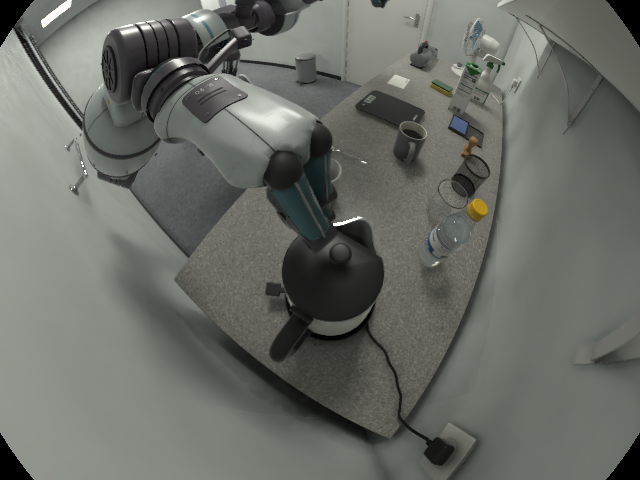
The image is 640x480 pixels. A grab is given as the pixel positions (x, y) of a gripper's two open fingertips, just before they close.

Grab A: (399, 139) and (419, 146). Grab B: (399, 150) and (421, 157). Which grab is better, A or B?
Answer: B

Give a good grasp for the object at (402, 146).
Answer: [[393, 137], [424, 149]]

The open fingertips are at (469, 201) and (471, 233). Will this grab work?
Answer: Yes

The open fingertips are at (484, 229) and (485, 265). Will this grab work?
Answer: No

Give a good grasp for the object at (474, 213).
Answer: [[459, 204], [480, 229]]

